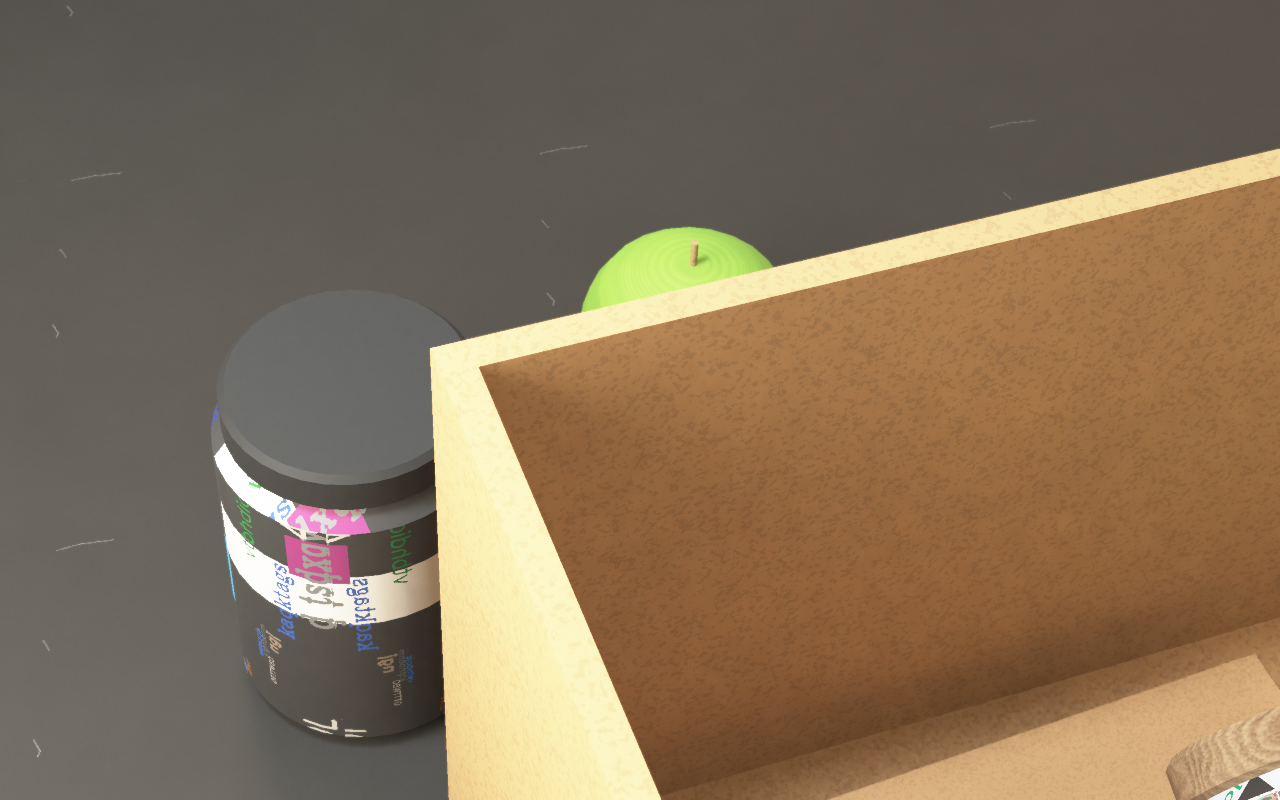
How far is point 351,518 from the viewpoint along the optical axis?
2.292 feet

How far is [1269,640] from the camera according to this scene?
816mm

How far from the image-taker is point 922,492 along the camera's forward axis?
2.283 ft

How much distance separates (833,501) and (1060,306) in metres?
0.084

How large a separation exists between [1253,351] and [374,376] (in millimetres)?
250

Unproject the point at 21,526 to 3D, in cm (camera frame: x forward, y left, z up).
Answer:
(83.3, 20.8, -4.3)

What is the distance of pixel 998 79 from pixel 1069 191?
0.223 ft

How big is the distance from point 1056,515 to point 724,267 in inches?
6.25

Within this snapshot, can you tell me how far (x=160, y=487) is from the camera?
846 mm

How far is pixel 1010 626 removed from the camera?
30.17 inches

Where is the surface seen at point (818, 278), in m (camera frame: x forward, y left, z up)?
(0.615, -0.044, 0.030)

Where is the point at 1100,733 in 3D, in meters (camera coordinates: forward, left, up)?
(0.762, -0.142, -0.103)

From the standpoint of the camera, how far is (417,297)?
0.910m

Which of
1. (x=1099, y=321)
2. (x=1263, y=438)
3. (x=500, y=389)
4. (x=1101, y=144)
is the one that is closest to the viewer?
(x=500, y=389)

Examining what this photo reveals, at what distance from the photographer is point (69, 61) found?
99.0cm

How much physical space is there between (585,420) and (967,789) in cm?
20.3

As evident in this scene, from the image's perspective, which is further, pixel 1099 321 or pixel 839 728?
pixel 839 728

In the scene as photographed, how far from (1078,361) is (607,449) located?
13.7 centimetres

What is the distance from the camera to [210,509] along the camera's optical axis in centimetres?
84.1

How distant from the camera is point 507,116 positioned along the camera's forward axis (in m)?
0.977

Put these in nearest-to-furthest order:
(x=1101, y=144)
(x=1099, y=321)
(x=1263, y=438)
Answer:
(x=1099, y=321) → (x=1263, y=438) → (x=1101, y=144)
